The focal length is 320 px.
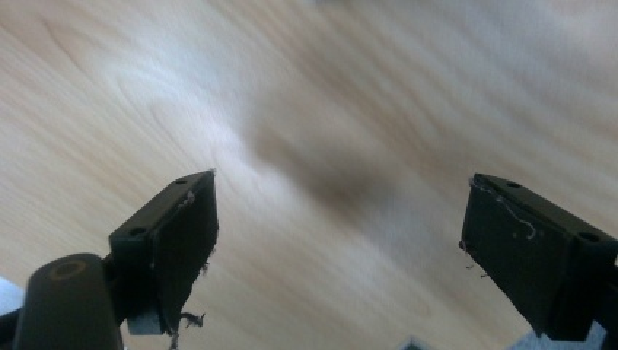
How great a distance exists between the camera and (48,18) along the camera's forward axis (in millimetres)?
117

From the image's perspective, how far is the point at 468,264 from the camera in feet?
0.462

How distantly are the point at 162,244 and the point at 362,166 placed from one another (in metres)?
0.084

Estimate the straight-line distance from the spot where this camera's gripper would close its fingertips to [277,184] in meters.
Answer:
0.030

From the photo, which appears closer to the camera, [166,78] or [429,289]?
[166,78]

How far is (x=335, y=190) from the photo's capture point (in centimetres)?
13.3

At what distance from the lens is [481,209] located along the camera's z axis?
0.088 meters

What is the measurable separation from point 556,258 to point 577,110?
0.083 metres

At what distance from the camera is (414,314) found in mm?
151

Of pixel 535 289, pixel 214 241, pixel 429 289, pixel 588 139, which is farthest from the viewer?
pixel 429 289

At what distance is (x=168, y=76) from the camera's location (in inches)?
4.76

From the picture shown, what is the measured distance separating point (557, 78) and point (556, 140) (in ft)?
0.078

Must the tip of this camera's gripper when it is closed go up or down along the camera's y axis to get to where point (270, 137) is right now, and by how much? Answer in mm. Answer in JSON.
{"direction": "up", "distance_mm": 21}

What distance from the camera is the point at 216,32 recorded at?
0.377 feet

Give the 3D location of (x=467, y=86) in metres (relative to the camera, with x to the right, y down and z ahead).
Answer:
(0.058, -0.032, 0.116)

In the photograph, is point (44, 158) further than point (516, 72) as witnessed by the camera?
Yes

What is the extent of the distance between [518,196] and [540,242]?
0.014m

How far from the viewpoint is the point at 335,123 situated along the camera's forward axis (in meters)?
0.123

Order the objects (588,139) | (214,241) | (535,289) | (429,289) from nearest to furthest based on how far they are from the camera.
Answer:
(535,289) < (214,241) < (588,139) < (429,289)

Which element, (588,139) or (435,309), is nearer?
(588,139)

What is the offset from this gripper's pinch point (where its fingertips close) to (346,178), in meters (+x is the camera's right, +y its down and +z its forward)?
(0.007, -0.005, 0.018)

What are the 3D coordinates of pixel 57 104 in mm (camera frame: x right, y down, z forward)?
(-102, -28, 127)

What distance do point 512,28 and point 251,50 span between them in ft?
0.302

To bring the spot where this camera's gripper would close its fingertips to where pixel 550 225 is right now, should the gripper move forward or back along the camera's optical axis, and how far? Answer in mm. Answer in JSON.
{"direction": "back", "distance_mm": 47}

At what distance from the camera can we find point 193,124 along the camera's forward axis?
12.7cm

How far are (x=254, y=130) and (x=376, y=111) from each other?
0.158 feet

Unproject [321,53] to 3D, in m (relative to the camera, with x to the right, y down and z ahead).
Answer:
(0.005, -0.044, 0.115)
